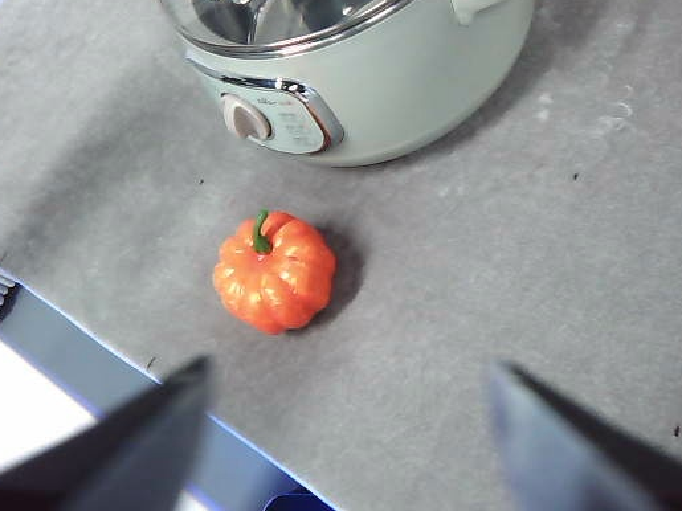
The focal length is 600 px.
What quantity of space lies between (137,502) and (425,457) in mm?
278

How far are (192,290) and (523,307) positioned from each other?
0.250m

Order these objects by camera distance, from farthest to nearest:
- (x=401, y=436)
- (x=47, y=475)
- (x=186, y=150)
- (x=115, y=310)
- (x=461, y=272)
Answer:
1. (x=186, y=150)
2. (x=115, y=310)
3. (x=461, y=272)
4. (x=401, y=436)
5. (x=47, y=475)

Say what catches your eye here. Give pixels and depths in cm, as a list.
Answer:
- pumpkin (273, 272): 38.3 cm

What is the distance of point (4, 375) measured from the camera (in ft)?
1.637

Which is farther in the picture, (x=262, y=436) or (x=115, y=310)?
(x=115, y=310)

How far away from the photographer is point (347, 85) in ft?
1.160

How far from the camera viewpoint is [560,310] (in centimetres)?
35.3

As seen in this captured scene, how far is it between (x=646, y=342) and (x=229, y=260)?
0.257m

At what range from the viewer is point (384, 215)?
0.429 m

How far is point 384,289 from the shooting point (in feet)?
1.326

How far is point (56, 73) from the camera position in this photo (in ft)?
2.194

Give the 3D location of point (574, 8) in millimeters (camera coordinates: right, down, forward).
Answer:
(173, -184, 442)

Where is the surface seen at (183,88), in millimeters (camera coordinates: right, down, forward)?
(-151, -161, 576)

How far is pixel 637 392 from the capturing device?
319 mm

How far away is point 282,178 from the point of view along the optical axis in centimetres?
48.2

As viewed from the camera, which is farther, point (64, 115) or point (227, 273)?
point (64, 115)

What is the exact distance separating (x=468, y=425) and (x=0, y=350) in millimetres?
399
